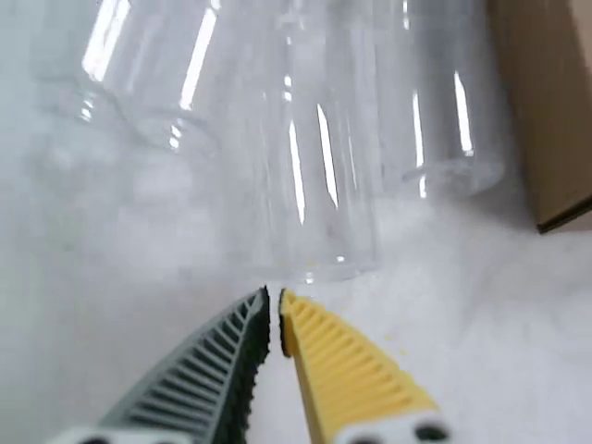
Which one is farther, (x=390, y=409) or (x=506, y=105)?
(x=506, y=105)

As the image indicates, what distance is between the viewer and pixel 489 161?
6.61 inches

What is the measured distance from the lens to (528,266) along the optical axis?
159mm

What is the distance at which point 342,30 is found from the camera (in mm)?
193

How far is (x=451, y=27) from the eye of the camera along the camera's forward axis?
18.3 cm

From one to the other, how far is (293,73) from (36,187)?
133 mm

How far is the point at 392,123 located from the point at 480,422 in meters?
0.12

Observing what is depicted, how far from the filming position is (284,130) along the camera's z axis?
187mm

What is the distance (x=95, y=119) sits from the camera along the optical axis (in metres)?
0.20

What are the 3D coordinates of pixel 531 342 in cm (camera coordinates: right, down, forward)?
(8.4, 4.3, 15.2)

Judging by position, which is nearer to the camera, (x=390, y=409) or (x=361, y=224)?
(x=390, y=409)

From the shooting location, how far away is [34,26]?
8.67 inches

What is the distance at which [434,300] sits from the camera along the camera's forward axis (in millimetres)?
160

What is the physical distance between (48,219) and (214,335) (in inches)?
5.28

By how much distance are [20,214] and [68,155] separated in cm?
3.5

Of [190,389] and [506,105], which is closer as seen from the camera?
[190,389]

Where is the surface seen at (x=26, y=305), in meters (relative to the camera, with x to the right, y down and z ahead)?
(-0.122, 0.037, 0.187)

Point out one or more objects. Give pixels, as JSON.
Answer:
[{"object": "clear bottle", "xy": [319, 185]}]
